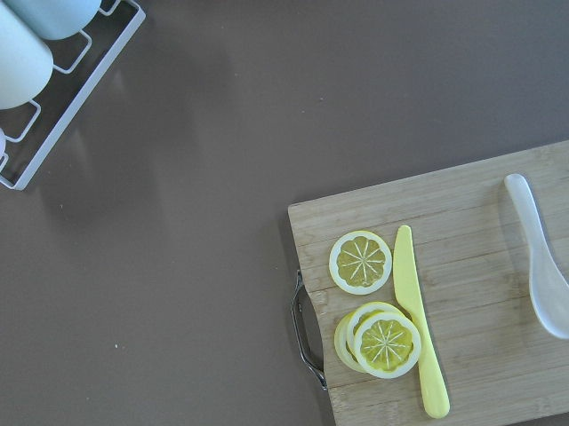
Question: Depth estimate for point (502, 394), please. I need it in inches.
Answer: 14.7

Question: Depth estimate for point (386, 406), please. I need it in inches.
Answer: 14.8

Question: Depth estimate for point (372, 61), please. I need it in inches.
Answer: 16.3

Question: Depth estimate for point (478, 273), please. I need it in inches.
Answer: 14.9

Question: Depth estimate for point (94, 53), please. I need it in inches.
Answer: 16.9

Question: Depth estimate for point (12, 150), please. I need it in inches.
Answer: 16.8

